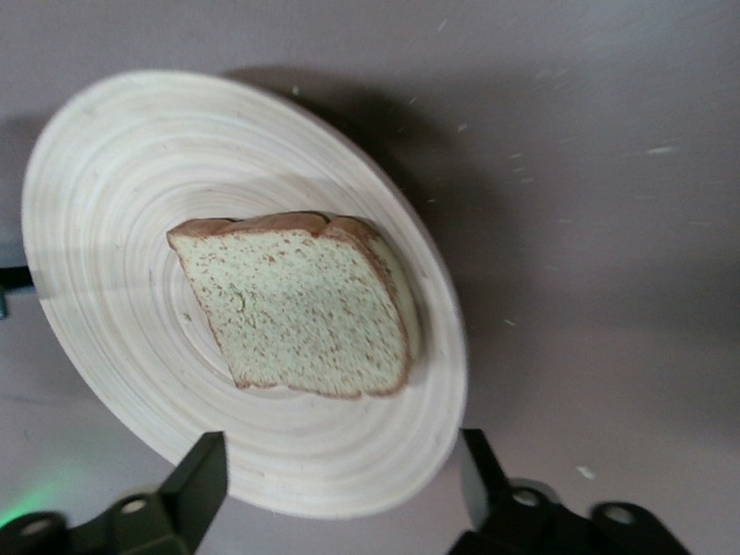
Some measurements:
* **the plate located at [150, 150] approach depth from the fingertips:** 9.5cm.
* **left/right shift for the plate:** 11.0cm left.
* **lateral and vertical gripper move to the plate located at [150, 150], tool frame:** 11.0cm left, then 12.0cm up.
